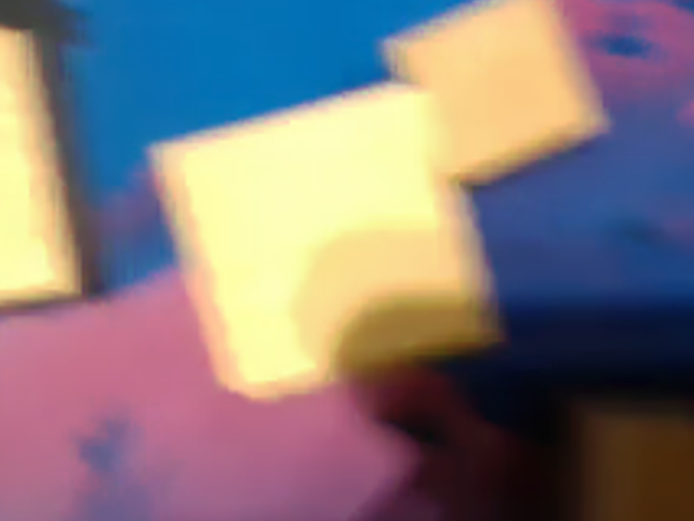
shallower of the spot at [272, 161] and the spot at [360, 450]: The spot at [272, 161].
